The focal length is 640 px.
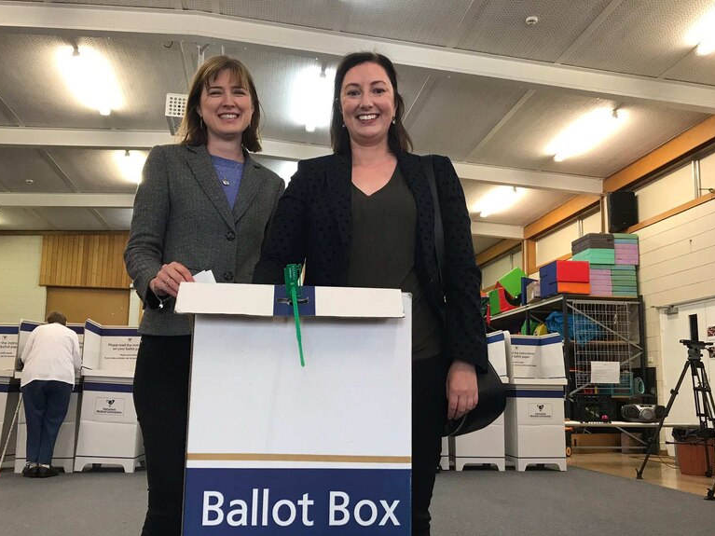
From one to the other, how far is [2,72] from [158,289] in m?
6.40

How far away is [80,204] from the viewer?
10548 millimetres

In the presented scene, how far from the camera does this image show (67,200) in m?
10.5

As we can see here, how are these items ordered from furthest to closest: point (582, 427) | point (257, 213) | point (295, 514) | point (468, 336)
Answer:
1. point (582, 427)
2. point (257, 213)
3. point (468, 336)
4. point (295, 514)

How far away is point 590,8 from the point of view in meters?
5.20

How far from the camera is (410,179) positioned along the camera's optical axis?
1.32 meters

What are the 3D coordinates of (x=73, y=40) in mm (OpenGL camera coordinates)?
(-2530, 2024, -5744)

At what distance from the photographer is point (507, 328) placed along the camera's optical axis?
436 inches

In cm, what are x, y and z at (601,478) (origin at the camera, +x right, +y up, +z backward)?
(197, -170, -518)

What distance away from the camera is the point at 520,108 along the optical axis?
6951 millimetres

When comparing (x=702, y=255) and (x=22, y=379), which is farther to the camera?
(x=702, y=255)

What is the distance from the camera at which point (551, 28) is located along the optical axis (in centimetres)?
550

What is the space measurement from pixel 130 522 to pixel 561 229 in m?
8.91

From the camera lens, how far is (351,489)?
95cm

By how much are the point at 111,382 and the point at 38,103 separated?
3541 millimetres

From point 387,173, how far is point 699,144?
7.03 metres

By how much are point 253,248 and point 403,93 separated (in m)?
5.60

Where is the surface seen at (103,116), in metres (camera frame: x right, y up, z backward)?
(-2.94, 1.75, -7.45)

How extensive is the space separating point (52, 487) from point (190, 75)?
13.0ft

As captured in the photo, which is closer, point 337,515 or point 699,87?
point 337,515

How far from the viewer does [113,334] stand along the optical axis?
5989 mm

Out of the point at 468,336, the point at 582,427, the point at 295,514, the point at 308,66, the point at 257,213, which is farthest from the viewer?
the point at 582,427

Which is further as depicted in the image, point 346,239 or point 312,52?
point 312,52
